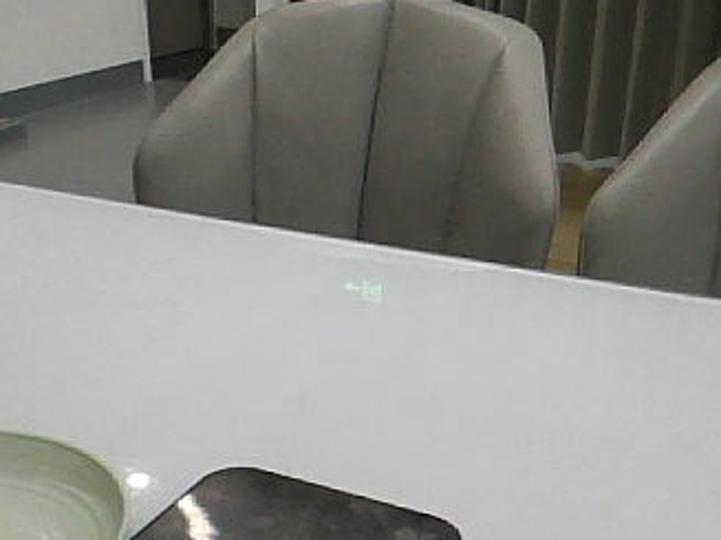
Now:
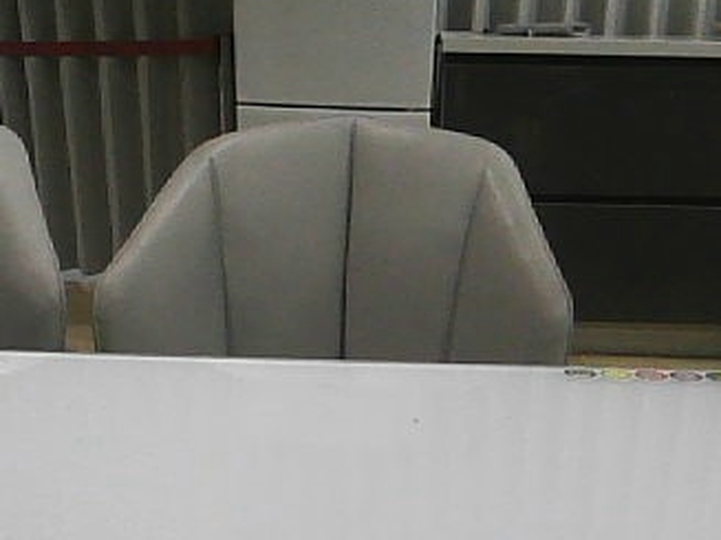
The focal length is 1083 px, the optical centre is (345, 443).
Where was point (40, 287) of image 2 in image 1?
[536, 195]
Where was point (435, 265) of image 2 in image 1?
out of view
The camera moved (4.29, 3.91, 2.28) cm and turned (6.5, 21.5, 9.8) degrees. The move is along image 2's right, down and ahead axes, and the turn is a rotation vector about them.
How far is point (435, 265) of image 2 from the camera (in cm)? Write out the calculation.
In image 1: out of view, so can't triangulate
Depth ~ 112.4 cm
